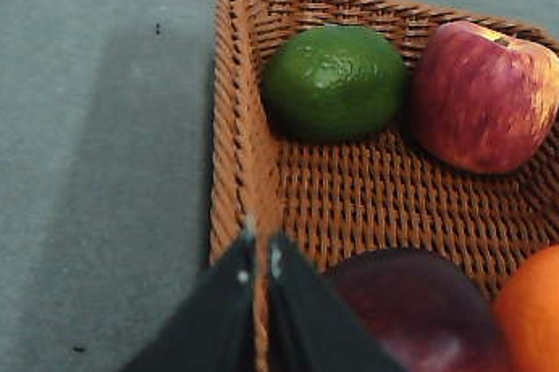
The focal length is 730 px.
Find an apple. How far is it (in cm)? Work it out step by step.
Location: (485, 84)
Edge pixels: (414, 79), (553, 122)
Span in the image = √((553 − 414)² + (122 − 79)²) = 145 px
Real span ≈ 6.8 cm
Distance = focal length × real span ÷ span in the image = 730 × 6.8 ÷ 145 = 34.2 cm
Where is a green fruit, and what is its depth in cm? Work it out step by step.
Location: (335, 80)
Edge pixels: (334, 26), (334, 139)
Span in the image = 139 − 26 = 113 px
Real span ≈ 5.5 cm
Distance = focal length × real span ÷ span in the image = 730 × 5.5 ÷ 113 = 35.5 cm
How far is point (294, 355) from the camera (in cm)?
8.8
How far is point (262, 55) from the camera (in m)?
0.40
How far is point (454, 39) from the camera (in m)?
0.36
